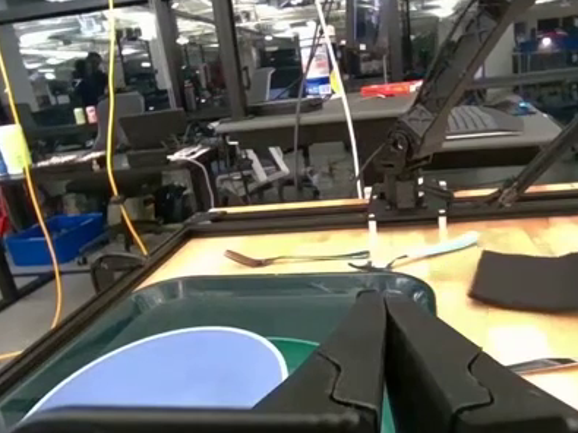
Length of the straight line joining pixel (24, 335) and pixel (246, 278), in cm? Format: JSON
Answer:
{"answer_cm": 201.3}
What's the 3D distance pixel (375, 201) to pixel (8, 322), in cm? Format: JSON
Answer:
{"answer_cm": 221.0}
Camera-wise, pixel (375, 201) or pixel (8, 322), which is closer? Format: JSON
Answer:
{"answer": "pixel (375, 201)"}
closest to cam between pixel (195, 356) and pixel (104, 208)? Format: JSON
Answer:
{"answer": "pixel (195, 356)"}
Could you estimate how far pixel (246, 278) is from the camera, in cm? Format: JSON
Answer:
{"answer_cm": 58.2}
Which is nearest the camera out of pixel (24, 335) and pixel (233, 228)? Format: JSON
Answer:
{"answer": "pixel (233, 228)"}
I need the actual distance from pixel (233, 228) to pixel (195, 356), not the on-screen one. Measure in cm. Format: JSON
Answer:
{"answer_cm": 48.1}
